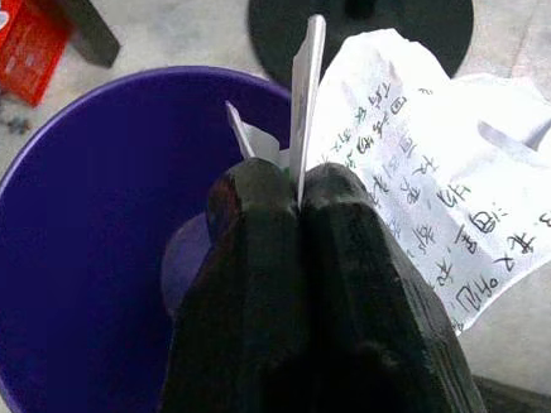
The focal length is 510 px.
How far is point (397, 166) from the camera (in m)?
0.127
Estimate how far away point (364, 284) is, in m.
0.062
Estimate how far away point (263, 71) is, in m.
0.688
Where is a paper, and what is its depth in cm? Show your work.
Location: (469, 167)
Edge pixels: (345, 41), (547, 261)
Span in the image = √((547 − 345)² + (261 − 41)²) = 299 px
Actual span ≈ 6.9 cm
Depth = focal length × actual span / span in the image = 510 × 6.9 / 299 = 11.8 cm
